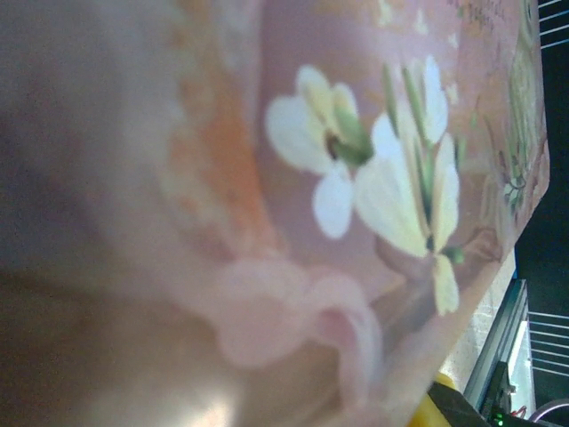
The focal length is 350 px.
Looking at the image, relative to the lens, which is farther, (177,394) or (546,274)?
(546,274)

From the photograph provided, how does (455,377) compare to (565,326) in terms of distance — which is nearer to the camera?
(455,377)

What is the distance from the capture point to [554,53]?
0.489 metres

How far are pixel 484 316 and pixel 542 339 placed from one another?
31.5 centimetres

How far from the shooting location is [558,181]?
524mm

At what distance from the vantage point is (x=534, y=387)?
24.52 inches

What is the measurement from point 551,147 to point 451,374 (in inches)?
16.34

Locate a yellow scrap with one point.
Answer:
(433, 410)

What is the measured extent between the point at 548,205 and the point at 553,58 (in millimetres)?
219

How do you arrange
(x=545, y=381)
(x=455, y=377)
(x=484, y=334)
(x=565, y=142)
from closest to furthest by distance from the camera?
(x=455, y=377) < (x=484, y=334) < (x=565, y=142) < (x=545, y=381)

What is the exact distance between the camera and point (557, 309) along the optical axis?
0.568m

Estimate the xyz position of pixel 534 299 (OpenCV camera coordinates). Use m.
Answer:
(0.429, 0.148, 0.587)

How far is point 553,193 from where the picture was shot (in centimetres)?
53.2

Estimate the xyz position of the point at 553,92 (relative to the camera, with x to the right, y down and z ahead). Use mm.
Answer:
(394, -176, 501)

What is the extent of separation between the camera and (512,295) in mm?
545

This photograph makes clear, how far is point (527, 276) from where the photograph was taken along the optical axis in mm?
585

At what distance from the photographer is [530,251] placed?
57.2 centimetres

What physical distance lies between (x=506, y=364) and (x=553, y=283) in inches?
8.06
